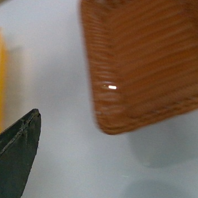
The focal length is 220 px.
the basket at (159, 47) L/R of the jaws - Right
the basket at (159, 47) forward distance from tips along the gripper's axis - 307 mm
